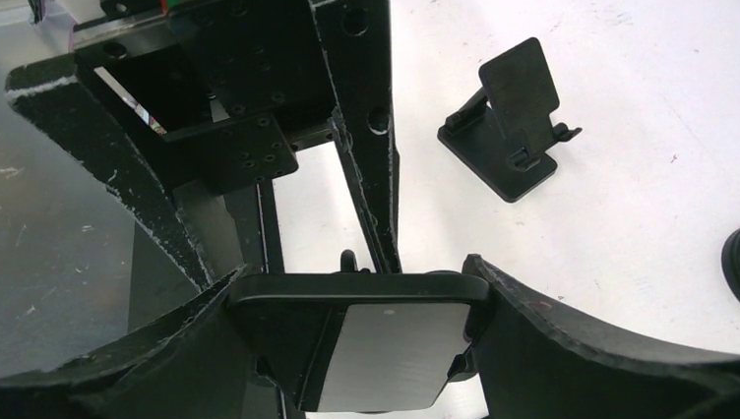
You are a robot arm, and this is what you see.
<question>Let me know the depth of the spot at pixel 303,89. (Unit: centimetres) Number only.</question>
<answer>15.8</answer>
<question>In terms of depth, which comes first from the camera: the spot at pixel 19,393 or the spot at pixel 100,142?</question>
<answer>spot at pixel 19,393</answer>
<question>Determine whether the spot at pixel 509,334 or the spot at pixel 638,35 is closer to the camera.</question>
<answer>spot at pixel 509,334</answer>
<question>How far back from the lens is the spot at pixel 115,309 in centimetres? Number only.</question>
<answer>38.3</answer>
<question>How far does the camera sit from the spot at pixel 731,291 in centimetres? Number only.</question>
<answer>36.4</answer>
